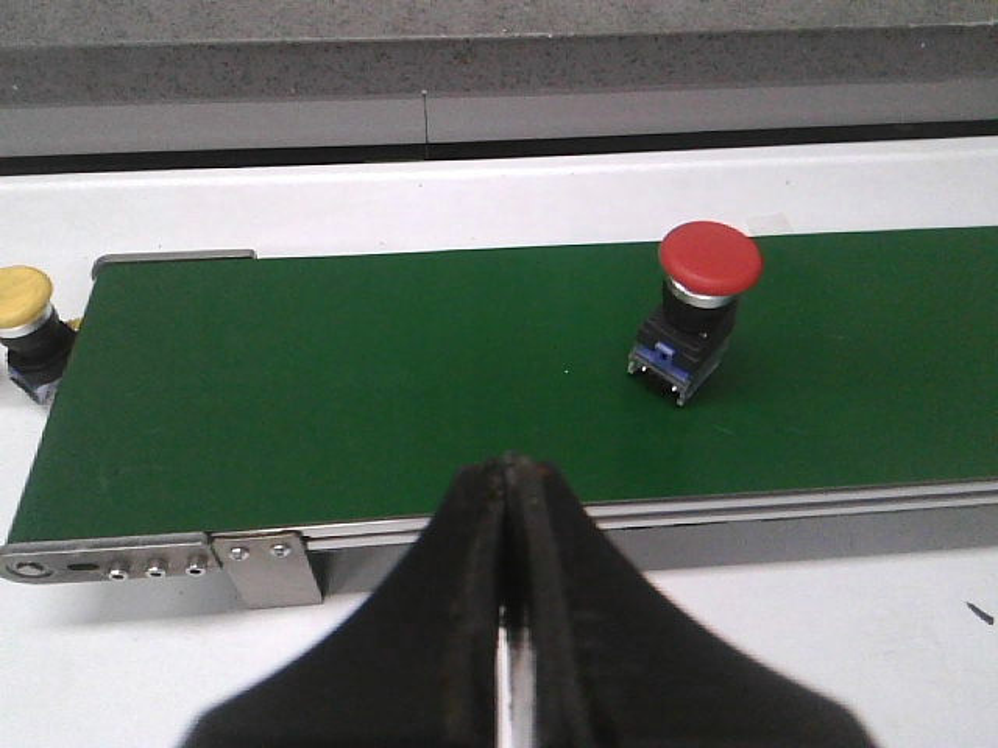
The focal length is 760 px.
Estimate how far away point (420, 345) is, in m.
0.352
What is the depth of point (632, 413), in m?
0.329
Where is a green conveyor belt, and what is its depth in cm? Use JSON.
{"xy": [240, 393], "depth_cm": 33.2}
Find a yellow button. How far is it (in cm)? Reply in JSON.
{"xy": [25, 287], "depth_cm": 36.1}
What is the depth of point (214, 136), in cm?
51.9
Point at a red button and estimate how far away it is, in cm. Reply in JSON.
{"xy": [705, 256], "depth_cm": 28.9}
